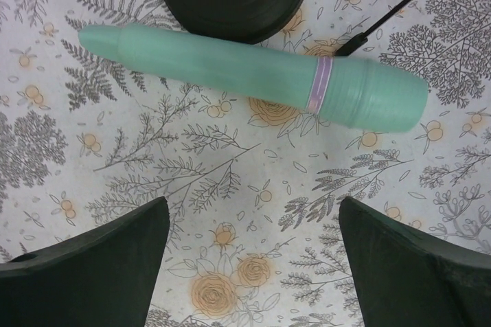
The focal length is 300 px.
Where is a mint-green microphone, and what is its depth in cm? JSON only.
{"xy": [362, 94], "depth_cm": 17.7}
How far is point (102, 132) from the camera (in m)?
0.24
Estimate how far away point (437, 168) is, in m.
0.22
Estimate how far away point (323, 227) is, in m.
0.23
